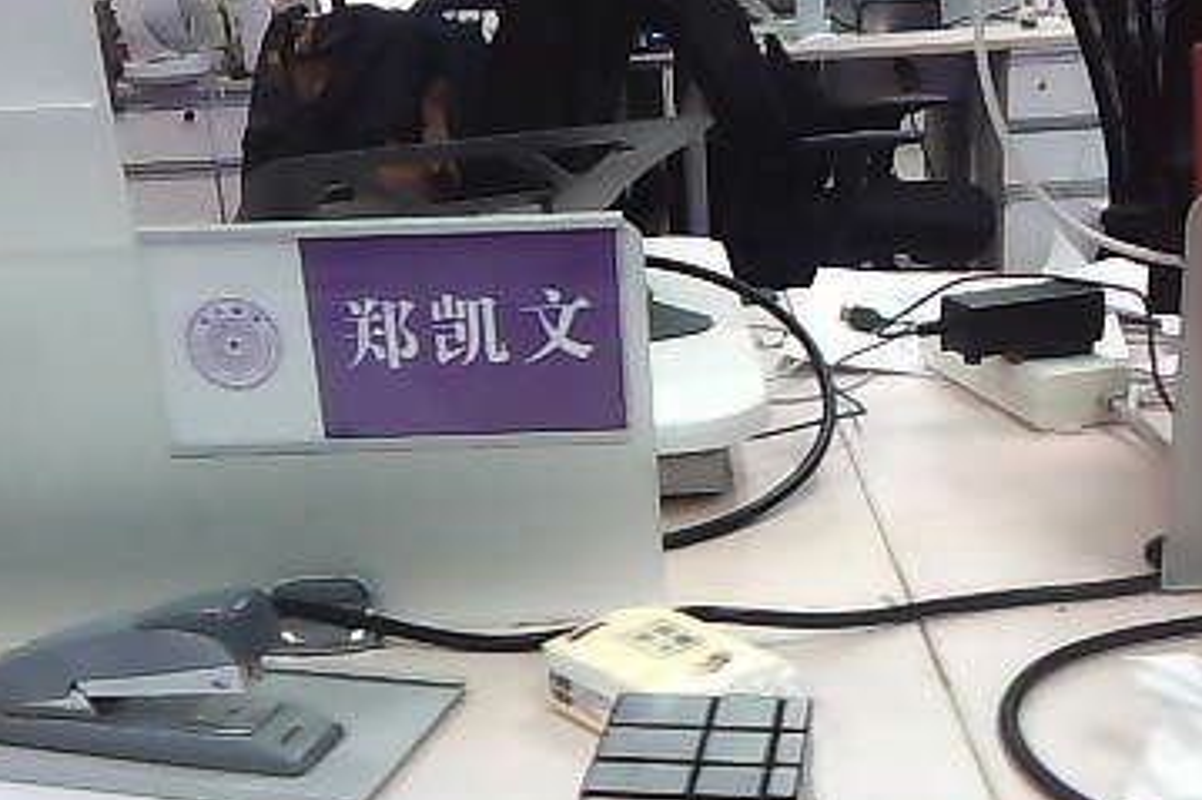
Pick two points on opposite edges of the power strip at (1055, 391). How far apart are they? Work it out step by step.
True size ≈ 9.2 cm
Opposite edges: (967, 386), (1127, 396)
Size in pixels = √((1127 - 967)² + (396 - 386)²) = 160 px
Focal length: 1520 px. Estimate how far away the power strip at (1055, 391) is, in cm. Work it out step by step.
Distance = focal length · true size / size in pixels = 1520 · 9.2 / 160 = 87.4 cm
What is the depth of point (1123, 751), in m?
0.509
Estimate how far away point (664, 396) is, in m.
0.744
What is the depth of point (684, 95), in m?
3.394
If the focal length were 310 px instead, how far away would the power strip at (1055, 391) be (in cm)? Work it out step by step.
Distance = focal length · true size / size in pixels = 310 · 9.2 / 160 = 17.8 cm
